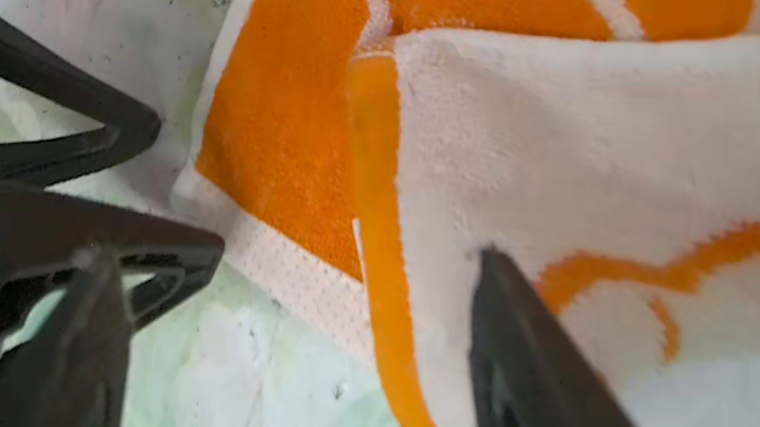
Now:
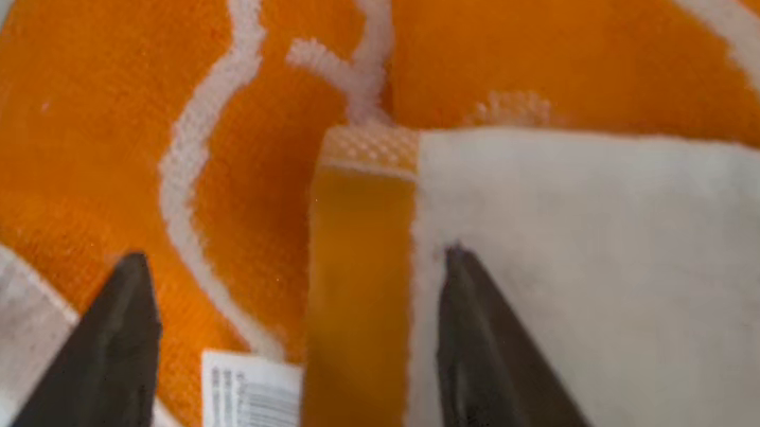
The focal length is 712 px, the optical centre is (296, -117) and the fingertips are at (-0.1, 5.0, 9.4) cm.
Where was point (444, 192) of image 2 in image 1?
[410, 70]
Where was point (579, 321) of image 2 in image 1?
[489, 147]
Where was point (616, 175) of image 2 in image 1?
[507, 58]
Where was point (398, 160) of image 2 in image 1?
[386, 57]
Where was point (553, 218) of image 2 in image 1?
[471, 80]
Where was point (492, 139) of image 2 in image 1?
[438, 42]
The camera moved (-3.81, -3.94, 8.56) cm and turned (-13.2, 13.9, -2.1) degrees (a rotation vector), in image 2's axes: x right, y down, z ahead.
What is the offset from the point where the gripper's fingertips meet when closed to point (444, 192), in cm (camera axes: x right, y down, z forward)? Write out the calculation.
Match in image 1: (410, 70)
Lens distortion: small
Without the rotation = (410, 70) rotated by (13.2, -13.9, 2.1) degrees = (231, -99)
Parallax in y = -99 − 192 = -291 px
Pixels from centre = -99 − (-117) = 18 px
Depth = (focal length × move down − pixels from centre × move ahead) ÷ parallax = (712 × (-3.94) − 18 × 8.56) ÷ (-291) = (-2805.28 − 154.08) ÷ (-291) = -2959.36 ÷ (-291) = 10.2 cm
Right of the camera ≈ 2.1 cm
Down from the camera ≈ 4.1 cm
Offset = (right, down, depth) − fingertips = (2.1, 4.1, 10.2) − (-0.1, 5.0, 9.4) = (2.2, -0.9, 0.8) cm
If I closed now, would that point be between the fingertips? maybe
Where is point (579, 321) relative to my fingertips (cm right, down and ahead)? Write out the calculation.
Match in image 1: (489, 147)
Lens distortion: small
Without the rotation = (489, 147) rotated by (13.2, -13.9, 2.1) degrees = (300, -31)
Parallax in y = -31 − 321 = -352 px
Pixels from centre = -31 − (-117) = 86 px
Depth = (focal length × move down − pixels from centre × move ahead) ÷ parallax = (712 × (-3.94) − 86 × 8.56) ÷ (-352) = (-2805.28 − 736.16) ÷ (-352) = -3541.44 ÷ (-352) = 10.1 cm
Right of the camera ≈ 4.0 cm
Down from the camera ≈ 5.8 cm
Offset = (right, down, depth) − fingertips = (4.0, 5.8, 10.1) − (-0.1, 5.0, 9.4) = (4.1, 0.8, 0.7) cm
If I closed now, would that point be between the fingertips? maybe
